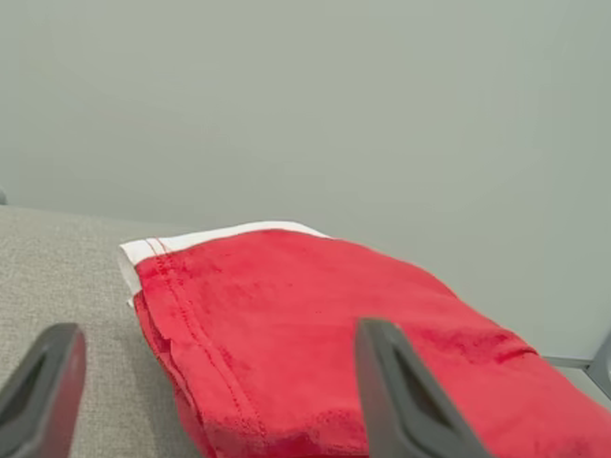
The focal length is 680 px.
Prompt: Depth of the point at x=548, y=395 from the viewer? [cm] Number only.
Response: 26.6

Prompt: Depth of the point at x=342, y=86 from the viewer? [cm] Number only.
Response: 78.4

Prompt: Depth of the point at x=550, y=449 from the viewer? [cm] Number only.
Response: 23.6

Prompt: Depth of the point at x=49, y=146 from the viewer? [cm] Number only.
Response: 71.9

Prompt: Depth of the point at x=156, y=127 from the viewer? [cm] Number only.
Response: 74.3

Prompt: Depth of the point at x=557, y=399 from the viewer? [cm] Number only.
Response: 26.6

